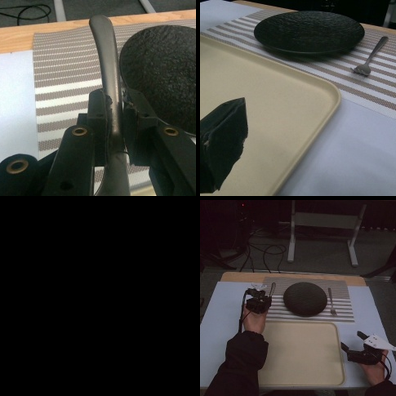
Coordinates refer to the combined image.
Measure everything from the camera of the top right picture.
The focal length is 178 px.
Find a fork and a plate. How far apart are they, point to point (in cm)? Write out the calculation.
Fork: pixel (371, 55), depth ≈ 30.0 cm
Plate: pixel (309, 31), depth ≈ 36.3 cm
Gap across the image ≈ 12.3 cm
Depth gap = 36.3 - 30.0 = 6.3 cm
Total distance = sqrt(gap across the image^2 + depth gap^2) = sqrt(12.3^2 + 6.3^2) = 13.8 cm
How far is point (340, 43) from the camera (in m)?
0.32
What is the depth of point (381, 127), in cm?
19.1
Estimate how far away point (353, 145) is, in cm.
17.4
